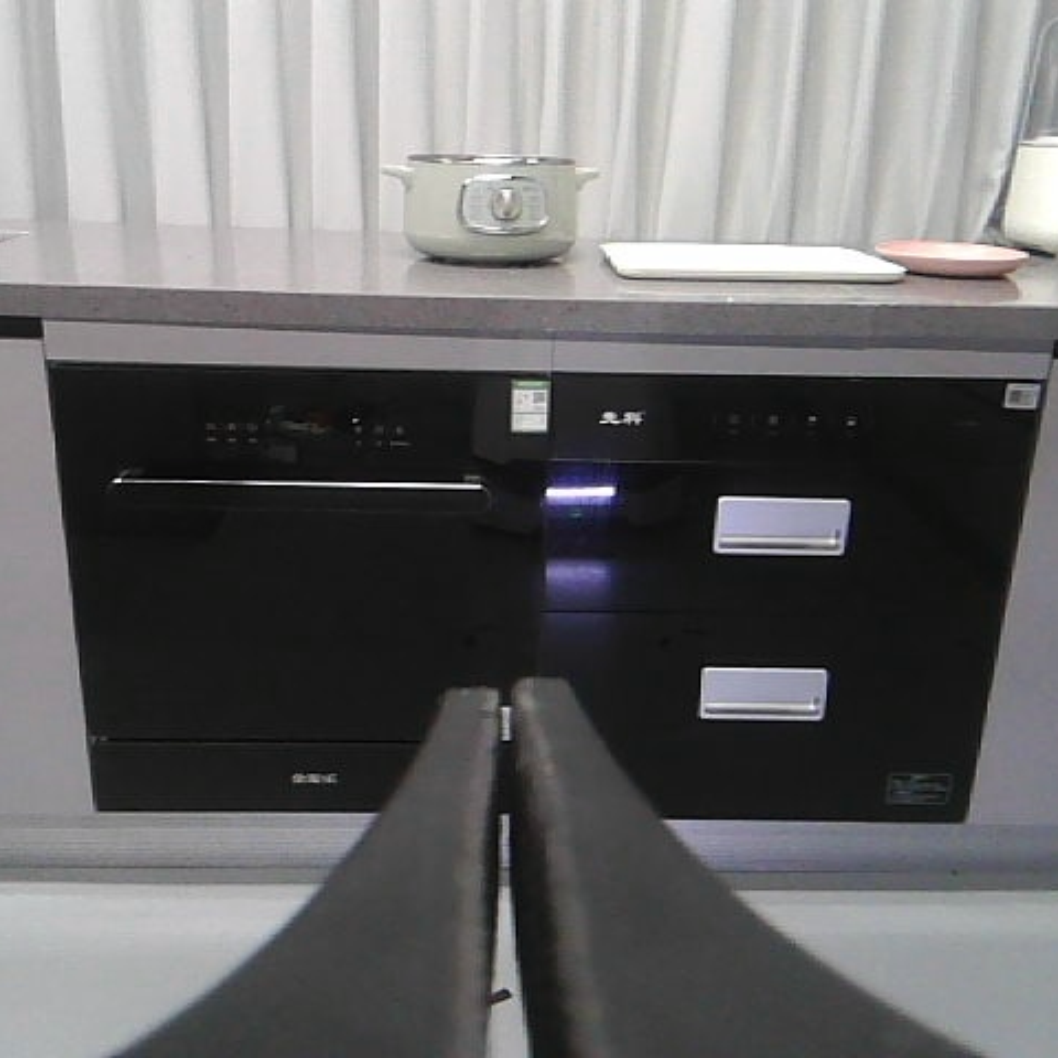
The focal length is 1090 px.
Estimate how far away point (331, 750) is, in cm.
145.3
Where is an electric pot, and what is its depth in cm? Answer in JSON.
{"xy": [474, 208], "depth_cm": 142.4}
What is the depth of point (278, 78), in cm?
178.2
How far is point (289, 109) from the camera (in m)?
1.81
